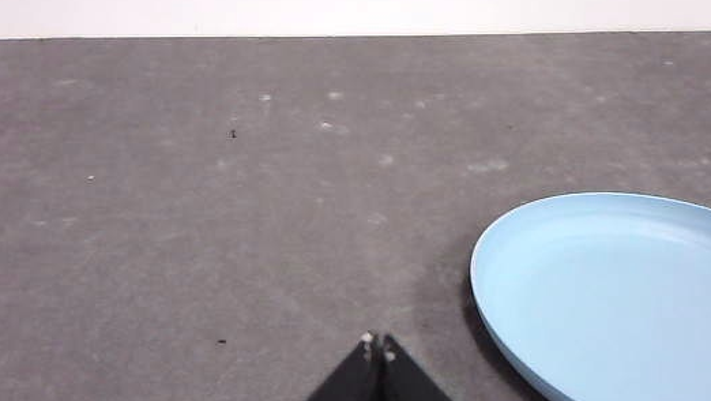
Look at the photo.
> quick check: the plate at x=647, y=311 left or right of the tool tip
right
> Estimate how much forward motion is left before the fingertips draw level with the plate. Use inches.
6.8 inches
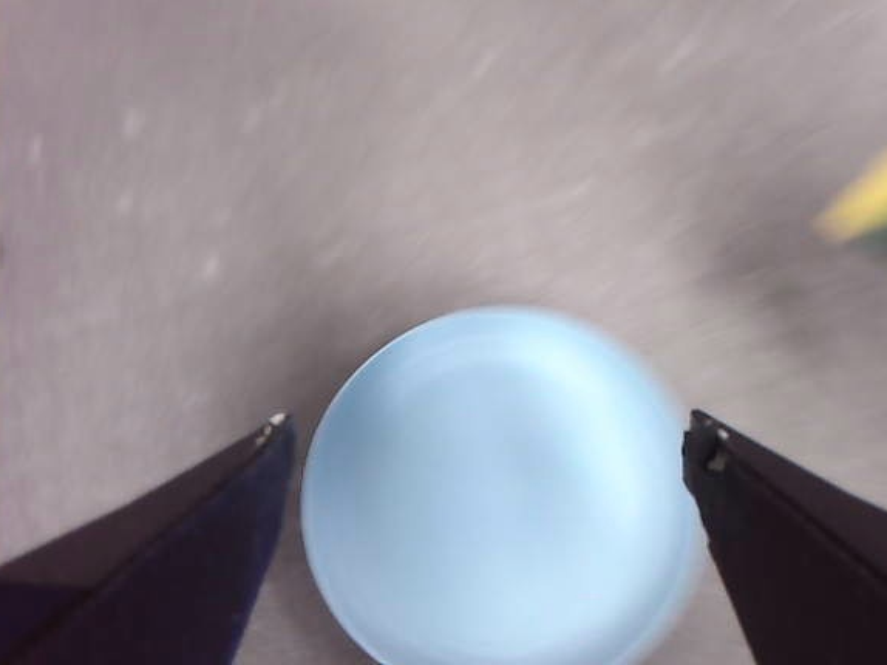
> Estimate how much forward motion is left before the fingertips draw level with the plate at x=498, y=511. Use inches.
7.6 inches
